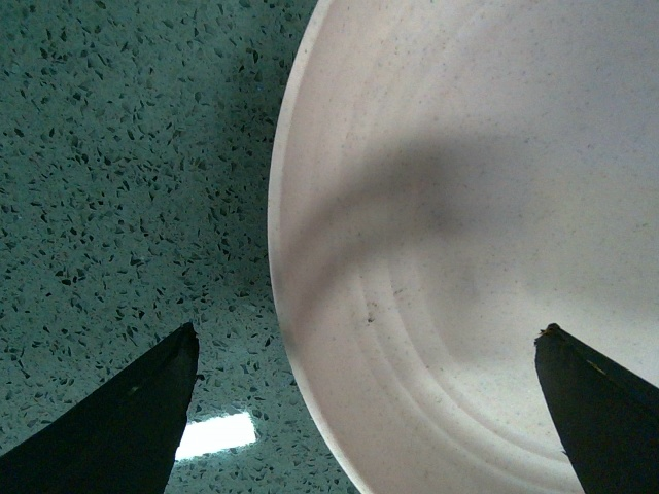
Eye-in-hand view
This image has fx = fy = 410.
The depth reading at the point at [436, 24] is 11 cm.
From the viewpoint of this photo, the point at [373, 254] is 12 cm away.
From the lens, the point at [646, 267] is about 12 cm away.
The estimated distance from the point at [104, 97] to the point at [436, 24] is 10 cm.
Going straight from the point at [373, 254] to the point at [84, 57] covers 10 cm.
